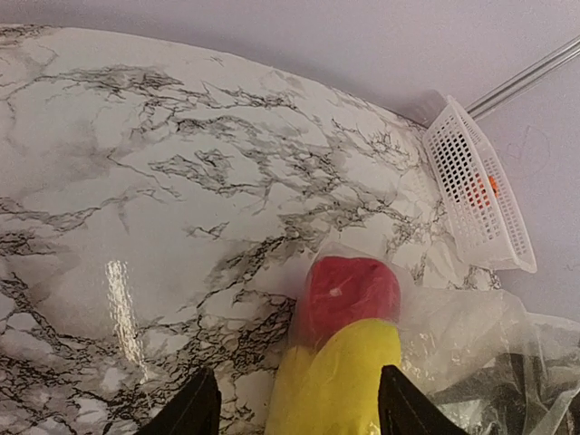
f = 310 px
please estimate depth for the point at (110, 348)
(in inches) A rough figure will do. 6 in
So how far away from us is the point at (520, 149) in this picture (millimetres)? 588 mm
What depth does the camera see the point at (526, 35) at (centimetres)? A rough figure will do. 41 cm
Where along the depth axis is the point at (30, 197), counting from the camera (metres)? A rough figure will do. 0.14 m
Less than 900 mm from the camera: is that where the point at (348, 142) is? yes
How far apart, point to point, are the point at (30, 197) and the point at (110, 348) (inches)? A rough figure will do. 4 in
